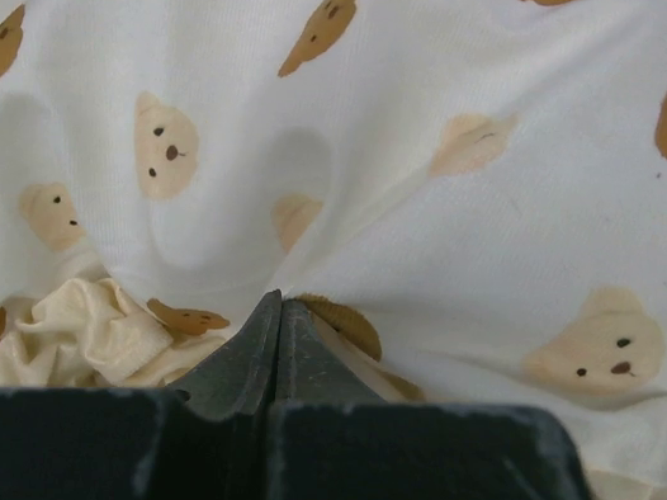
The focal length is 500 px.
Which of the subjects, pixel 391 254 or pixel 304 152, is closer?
pixel 391 254

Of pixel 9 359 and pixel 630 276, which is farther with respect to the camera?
pixel 9 359

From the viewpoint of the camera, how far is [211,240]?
186mm

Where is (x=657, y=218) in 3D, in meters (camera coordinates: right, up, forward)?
(0.097, 0.009, 0.153)

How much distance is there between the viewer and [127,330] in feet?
0.643

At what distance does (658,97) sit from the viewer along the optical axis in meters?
0.158

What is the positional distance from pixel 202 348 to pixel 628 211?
0.510ft

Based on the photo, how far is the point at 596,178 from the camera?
0.151m

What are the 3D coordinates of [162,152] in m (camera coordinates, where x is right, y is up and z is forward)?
(-0.067, 0.038, 0.190)

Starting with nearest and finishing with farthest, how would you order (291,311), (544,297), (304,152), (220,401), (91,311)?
1. (220,401)
2. (291,311)
3. (544,297)
4. (304,152)
5. (91,311)

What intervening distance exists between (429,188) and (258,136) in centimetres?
7.1

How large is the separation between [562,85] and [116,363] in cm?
18.6

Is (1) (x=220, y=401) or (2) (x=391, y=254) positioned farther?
(2) (x=391, y=254)

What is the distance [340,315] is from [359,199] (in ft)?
0.144

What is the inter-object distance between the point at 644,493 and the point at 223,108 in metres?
0.182

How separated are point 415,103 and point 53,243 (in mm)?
167

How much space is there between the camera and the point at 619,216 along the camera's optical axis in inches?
5.98

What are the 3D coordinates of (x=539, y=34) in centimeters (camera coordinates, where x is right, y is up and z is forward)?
(6.6, 6.9, 16.2)

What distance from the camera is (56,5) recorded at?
0.183 m

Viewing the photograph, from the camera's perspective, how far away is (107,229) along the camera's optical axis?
19.3 centimetres

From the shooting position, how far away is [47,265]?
0.707ft

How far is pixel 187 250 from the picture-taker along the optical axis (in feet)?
0.617

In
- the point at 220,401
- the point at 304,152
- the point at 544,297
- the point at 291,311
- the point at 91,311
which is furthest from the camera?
the point at 91,311
